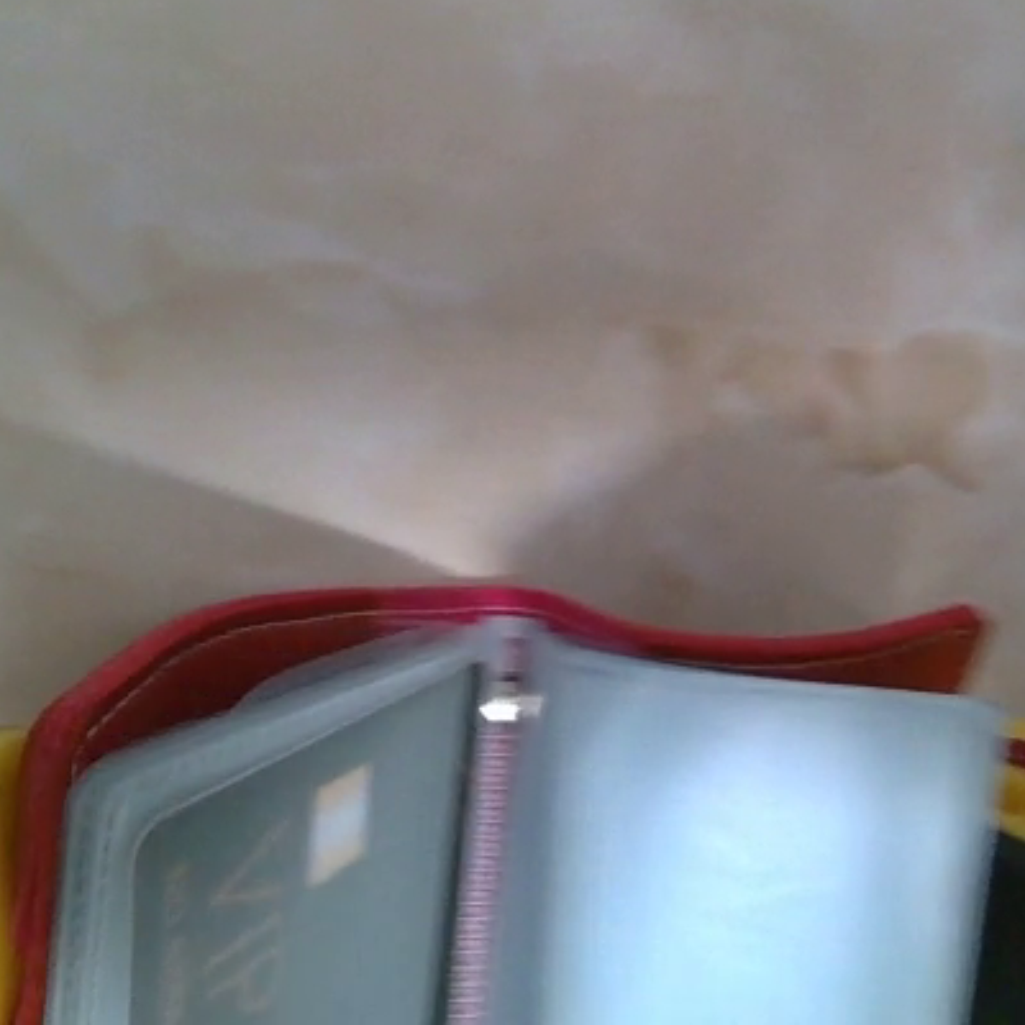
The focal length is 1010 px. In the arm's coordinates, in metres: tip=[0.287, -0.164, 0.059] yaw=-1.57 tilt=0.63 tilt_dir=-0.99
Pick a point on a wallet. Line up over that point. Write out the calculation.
Wallet: pixel (480, 805)
Spot straight below the gripper: (404, 651)
Gap right in the image ≈ 0.012 m
Gap up in the image ≈ -0.026 m
Image right, in the arm's axes = (cos(yaw), sin(yaw)) = (cos(-1.57), sin(-1.57)) = (0.001, -1.000)
Image up, in the arm's axes = (-sin(yaw), cos(yaw)) = (1.000, 0.001)
Move = gap right * image right + gap up * image up = 0.012 * (0.001, -1.000) + (-0.026) * (1.000, 0.001) = (-0.026, -0.012) m
New position = tip + move = (0.287, -0.164) + (-0.026, -0.012) = (0.261, -0.176) m
Length of the move = sqrt((-0.026)^2 + (-0.012)^2) = 0.029 m
Lined up before moving (within 0.02 m)? 0.029 >= 0.02, so no
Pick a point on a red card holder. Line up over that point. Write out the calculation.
Red card holder: pixel (211, 654)
Spot straight below the gripper: (404, 651)
Gap right in the image ≈ -0.023 m
Gap up in the image ≈ 0.001 m
Image right, in the arm's axes = (cos(yaw), sin(yaw)) = (cos(-1.57), sin(-1.57)) = (0.001, -1.000)
Image up, in the arm's axes = (-sin(yaw), cos(yaw)) = (1.000, 0.001)
Move = gap right * image right + gap up * image up = -0.023 * (0.001, -1.000) + 0.001 * (1.000, 0.001) = (0.001, 0.023) m
New position = tip + move = (0.287, -0.164) + (0.001, 0.023) = (0.288, -0.141) m
Length of the move = sqrt(0.001^2 + 0.023^2) = 0.023 m
Lined up before moving (within 0.02 m)? 0.023 >= 0.02, so no
